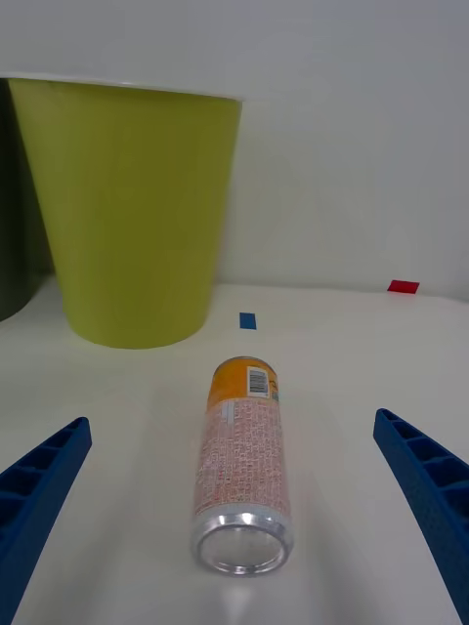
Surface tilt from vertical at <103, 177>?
7 degrees

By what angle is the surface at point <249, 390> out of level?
4 degrees

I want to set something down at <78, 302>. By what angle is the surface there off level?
85 degrees

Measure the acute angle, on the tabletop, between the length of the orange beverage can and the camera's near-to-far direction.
3 degrees

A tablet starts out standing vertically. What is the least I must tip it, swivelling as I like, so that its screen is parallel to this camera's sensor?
28 degrees

